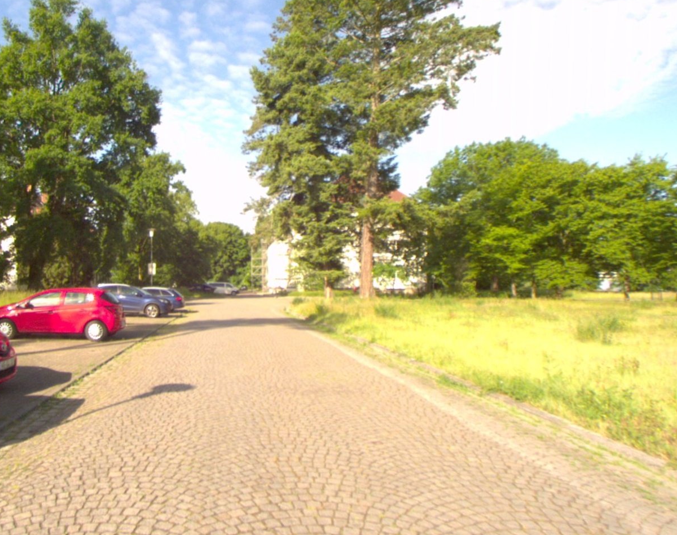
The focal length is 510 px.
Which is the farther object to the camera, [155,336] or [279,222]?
[279,222]

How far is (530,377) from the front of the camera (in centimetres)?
921

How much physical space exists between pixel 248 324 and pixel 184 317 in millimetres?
6677

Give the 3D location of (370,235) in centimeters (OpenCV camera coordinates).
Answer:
(176, -218, 3691)

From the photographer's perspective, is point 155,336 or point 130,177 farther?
point 130,177

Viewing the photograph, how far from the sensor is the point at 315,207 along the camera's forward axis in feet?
122

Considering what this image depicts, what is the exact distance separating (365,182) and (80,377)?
33685mm

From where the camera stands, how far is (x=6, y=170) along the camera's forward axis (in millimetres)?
38788

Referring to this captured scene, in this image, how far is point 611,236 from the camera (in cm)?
3757

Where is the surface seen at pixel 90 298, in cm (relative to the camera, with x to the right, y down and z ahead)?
(-685, 84, 1299)

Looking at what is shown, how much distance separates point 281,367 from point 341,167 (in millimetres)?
26822

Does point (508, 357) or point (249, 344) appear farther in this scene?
point (249, 344)

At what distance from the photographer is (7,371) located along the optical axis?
253 inches

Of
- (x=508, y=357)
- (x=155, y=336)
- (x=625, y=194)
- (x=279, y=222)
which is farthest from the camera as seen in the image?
(x=625, y=194)

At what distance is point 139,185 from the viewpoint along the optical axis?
41187mm

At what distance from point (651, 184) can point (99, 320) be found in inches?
1499

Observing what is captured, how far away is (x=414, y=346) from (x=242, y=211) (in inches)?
1212

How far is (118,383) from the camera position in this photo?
804 cm

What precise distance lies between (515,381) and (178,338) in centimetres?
1017

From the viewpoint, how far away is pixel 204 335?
15483 mm

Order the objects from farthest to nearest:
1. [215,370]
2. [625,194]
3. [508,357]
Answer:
[625,194], [508,357], [215,370]

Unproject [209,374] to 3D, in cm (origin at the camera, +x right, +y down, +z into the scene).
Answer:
(-235, 191, 881)

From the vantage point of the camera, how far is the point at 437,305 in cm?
2578
